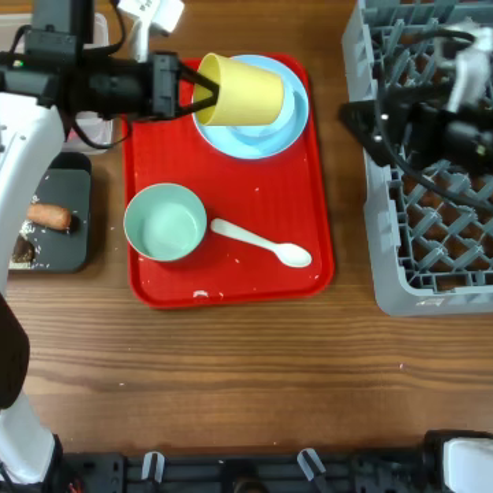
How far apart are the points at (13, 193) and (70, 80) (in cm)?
12.8
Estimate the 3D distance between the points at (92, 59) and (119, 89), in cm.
4.0
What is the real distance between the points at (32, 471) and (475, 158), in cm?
53.8
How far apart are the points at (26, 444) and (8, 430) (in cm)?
6.4
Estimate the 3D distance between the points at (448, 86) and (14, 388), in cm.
51.4
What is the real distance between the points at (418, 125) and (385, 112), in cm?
3.3
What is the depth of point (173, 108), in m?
0.669
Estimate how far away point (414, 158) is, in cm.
59.4
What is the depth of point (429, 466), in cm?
70.2
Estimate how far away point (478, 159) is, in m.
0.576
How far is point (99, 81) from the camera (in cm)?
62.8
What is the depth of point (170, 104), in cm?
66.7
